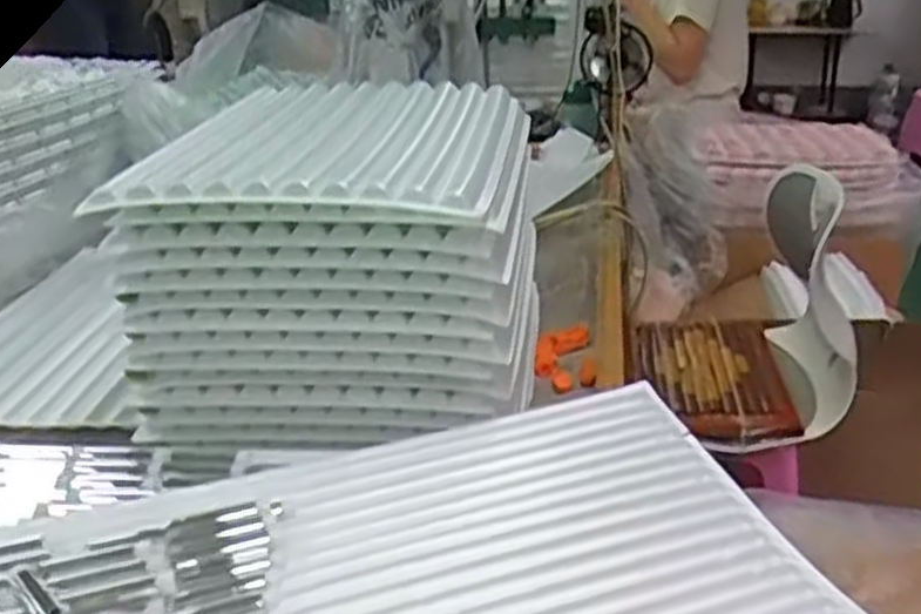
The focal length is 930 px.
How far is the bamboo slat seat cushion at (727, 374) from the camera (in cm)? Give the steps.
Opposite edges: (633, 329), (800, 434)
Actual size ~ 31.4 cm
Size in the image = sqrt((800 - 633)**2 + (434 - 329)**2) = 197 px
Distance = focal length * actual size / size in the image = 930 * 31.4 / 197 = 148.2 cm
